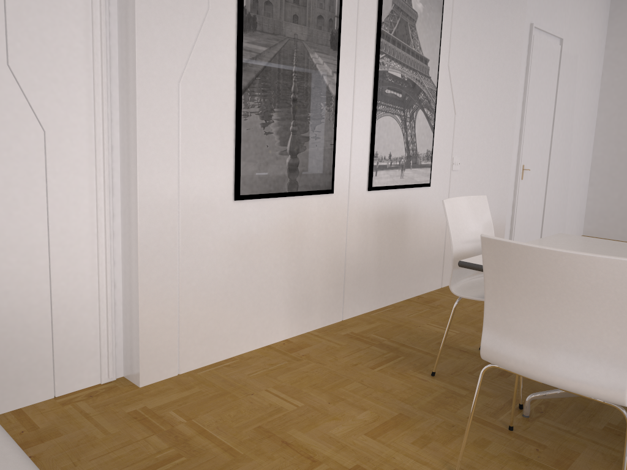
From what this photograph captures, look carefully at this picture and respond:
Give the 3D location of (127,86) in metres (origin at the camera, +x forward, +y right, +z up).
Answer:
(2.45, -0.84, 0.62)

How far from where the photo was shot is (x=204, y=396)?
2.55 metres

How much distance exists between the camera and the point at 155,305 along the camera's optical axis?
2.62 meters

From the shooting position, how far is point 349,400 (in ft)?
8.44

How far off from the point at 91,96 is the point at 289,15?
1159 millimetres

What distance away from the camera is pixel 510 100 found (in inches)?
200

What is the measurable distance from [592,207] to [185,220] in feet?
21.8

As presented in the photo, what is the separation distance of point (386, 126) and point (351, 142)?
351 millimetres

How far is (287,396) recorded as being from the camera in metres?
2.58

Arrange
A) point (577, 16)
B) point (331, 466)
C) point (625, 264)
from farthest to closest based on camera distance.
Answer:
1. point (577, 16)
2. point (331, 466)
3. point (625, 264)

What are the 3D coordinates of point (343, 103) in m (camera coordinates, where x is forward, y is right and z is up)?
(3.39, 0.19, 0.75)

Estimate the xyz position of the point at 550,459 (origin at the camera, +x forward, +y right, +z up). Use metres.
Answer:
(2.15, 0.94, -0.94)

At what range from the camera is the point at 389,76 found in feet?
12.0

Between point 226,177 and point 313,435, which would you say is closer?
point 313,435

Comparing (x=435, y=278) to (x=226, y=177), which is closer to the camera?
(x=226, y=177)

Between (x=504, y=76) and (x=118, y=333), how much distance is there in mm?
3984

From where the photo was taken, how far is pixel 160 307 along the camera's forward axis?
2637 mm

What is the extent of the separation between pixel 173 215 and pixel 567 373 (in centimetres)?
181

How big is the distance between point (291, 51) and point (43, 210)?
152 centimetres

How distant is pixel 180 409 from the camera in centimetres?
243

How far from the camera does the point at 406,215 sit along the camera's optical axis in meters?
4.08

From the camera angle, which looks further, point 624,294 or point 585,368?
point 585,368

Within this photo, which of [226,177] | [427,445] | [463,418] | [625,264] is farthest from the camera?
[226,177]
